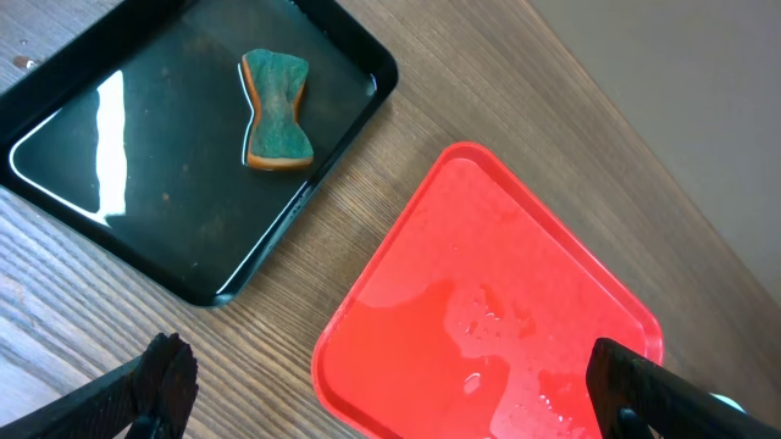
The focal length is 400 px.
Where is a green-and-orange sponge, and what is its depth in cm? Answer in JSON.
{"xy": [275, 109], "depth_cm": 31.5}
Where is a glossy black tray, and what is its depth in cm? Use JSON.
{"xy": [145, 159], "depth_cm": 29.8}
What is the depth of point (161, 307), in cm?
29.4
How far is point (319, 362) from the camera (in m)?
0.33
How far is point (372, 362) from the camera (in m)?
0.36
